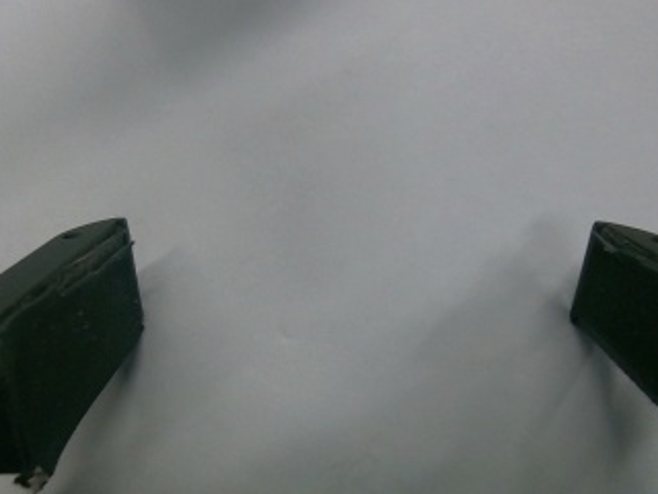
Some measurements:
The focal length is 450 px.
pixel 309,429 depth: 89 millimetres.
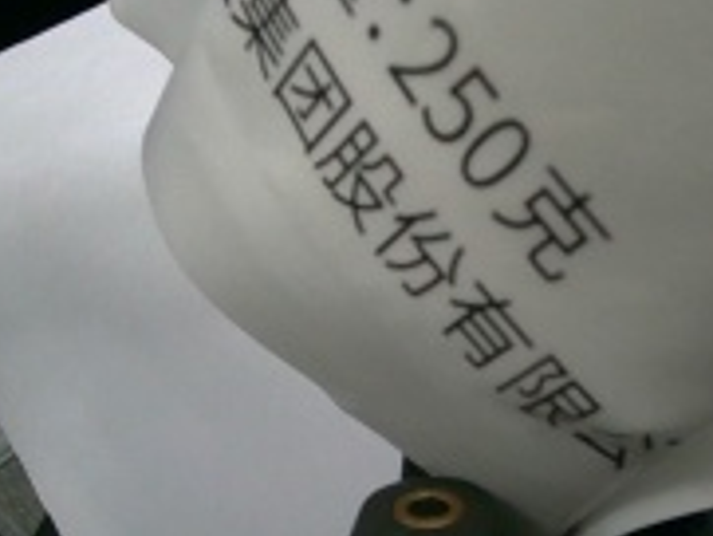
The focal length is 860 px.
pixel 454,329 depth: 68 millimetres.
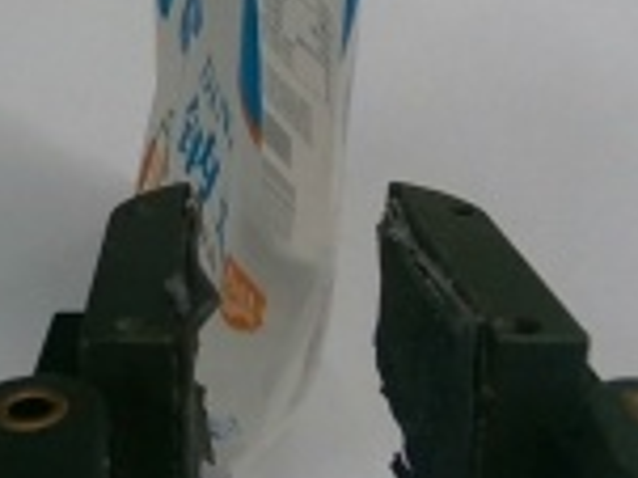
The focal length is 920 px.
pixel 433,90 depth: 295 millimetres.
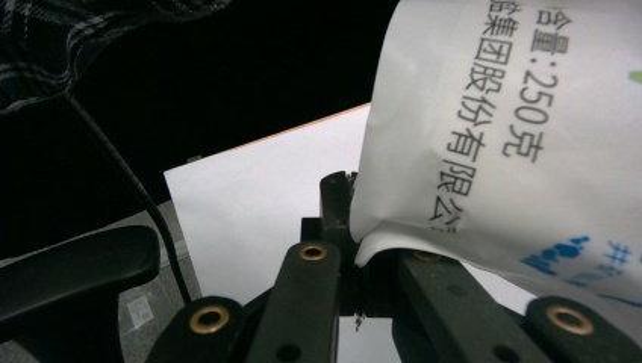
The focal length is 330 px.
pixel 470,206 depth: 71 millimetres.
